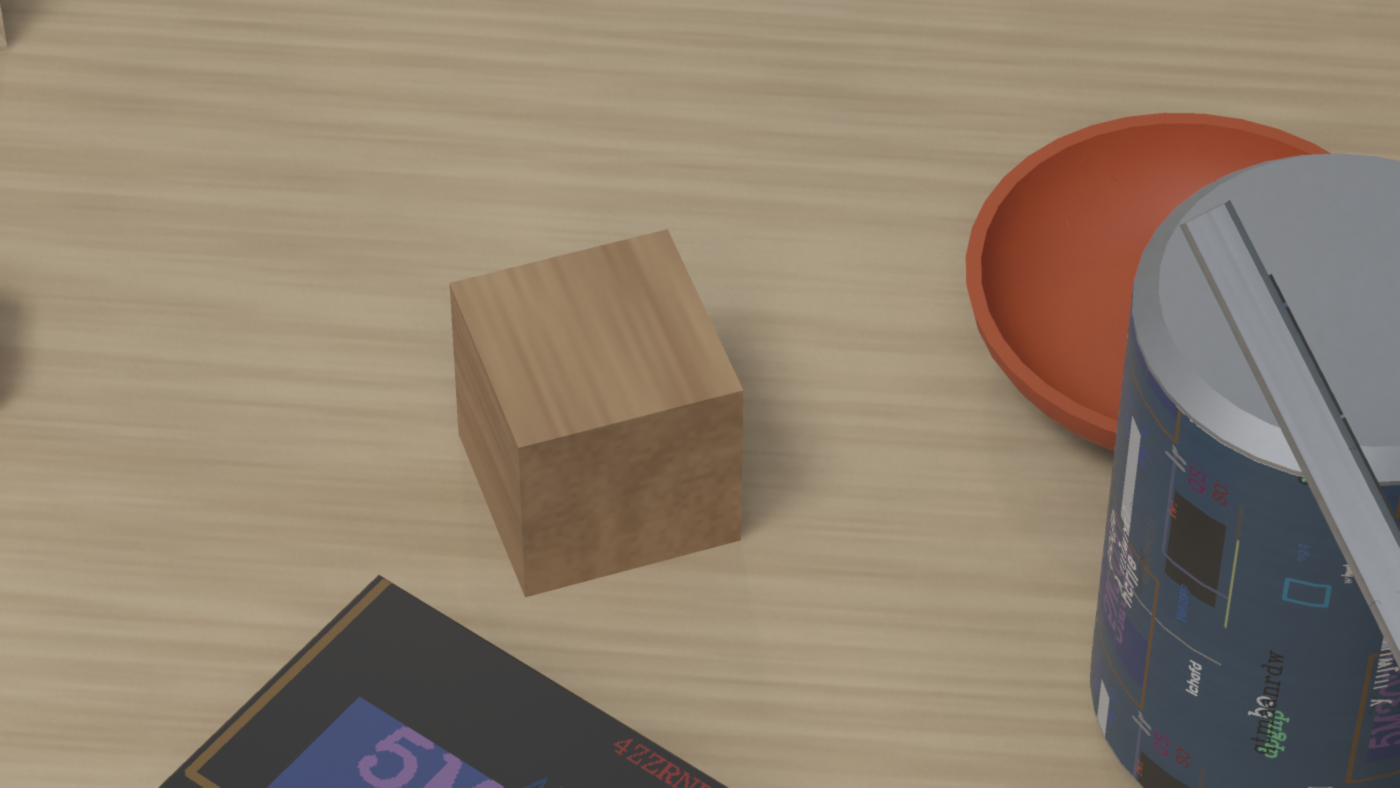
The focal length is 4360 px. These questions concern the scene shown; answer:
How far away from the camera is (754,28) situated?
922 mm

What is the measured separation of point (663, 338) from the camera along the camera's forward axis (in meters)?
0.81

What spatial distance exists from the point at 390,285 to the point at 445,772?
0.15 meters

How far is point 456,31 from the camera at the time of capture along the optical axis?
0.92m

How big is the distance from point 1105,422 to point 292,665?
0.16 meters

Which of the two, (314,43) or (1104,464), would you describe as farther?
(314,43)

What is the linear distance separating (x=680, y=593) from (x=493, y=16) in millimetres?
162

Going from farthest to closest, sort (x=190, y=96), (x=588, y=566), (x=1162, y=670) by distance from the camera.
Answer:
(x=190, y=96) > (x=588, y=566) > (x=1162, y=670)

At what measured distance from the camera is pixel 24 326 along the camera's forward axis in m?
0.86

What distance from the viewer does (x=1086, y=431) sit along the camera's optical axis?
2.696 feet

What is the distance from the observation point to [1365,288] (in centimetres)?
72.2

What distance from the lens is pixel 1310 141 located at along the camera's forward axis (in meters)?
0.90

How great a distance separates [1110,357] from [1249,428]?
0.497ft

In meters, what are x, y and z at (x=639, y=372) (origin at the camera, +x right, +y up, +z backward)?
(-0.011, 0.004, -0.799)

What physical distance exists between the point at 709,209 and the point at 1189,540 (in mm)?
187

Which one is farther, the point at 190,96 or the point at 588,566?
the point at 190,96

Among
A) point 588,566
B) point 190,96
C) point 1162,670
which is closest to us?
point 1162,670

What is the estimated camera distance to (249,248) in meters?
0.88

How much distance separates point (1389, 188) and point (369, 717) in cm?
19.9

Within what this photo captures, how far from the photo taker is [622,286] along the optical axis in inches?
32.03

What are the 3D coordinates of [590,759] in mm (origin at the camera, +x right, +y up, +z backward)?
(-19, -64, -759)

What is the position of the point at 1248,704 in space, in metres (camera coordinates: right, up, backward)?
(0.094, -0.053, -0.748)

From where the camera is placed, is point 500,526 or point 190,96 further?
point 190,96
